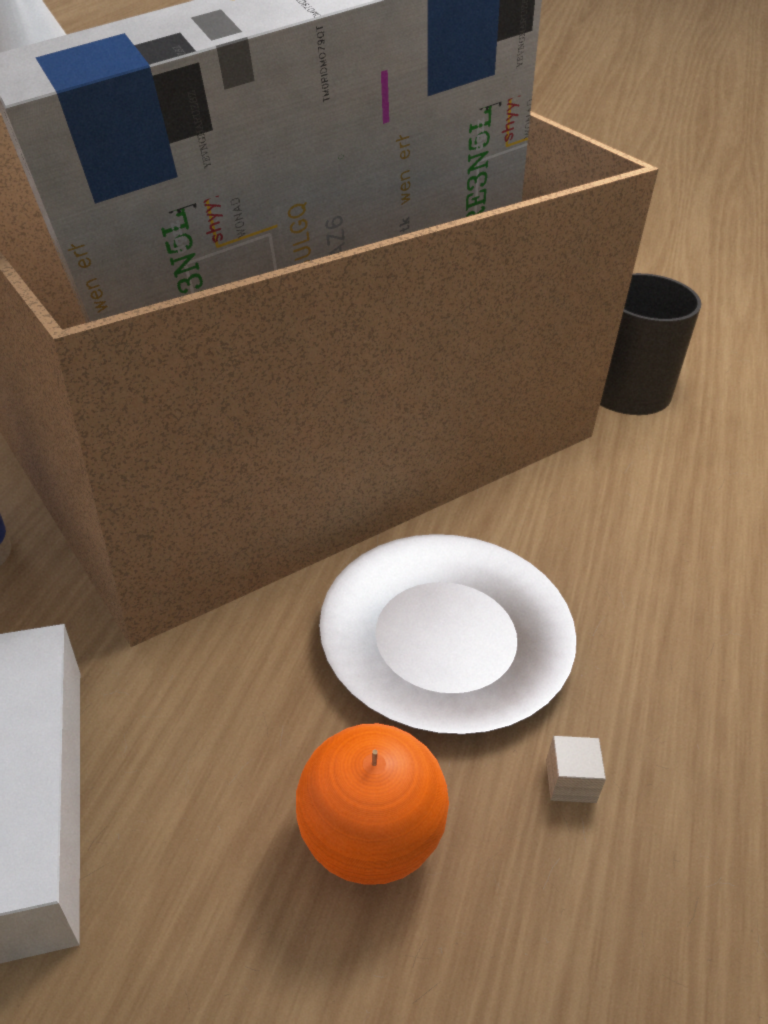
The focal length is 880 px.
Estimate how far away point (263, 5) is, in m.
0.439
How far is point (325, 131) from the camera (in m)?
0.476
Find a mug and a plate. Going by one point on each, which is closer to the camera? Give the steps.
Mug: at (650, 345), depth ≈ 69.8 cm
Plate: at (447, 633), depth ≈ 55.6 cm
Depths: 55.6 < 69.8
Closer to the camera: plate
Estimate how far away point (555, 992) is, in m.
0.406
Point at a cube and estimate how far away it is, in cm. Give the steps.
Position in the image: (575, 769)
Edges: (576, 737), (576, 801)
Apparent span = 801 - 737 = 64 px
Real span ≈ 3.4 cm
Distance = focal length * real span / apparent span = 880 * 3.4 / 64 = 46.8 cm
